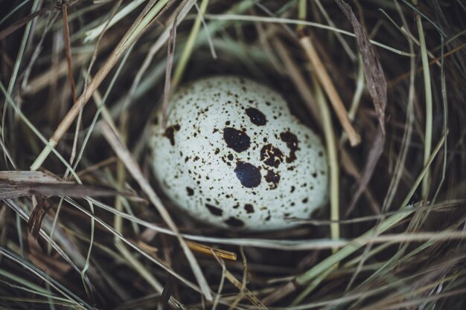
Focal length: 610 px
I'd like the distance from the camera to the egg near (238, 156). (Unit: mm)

approximately 98 mm

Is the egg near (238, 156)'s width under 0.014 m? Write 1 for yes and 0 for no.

0

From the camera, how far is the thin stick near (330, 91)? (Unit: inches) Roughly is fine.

approximately 4 in

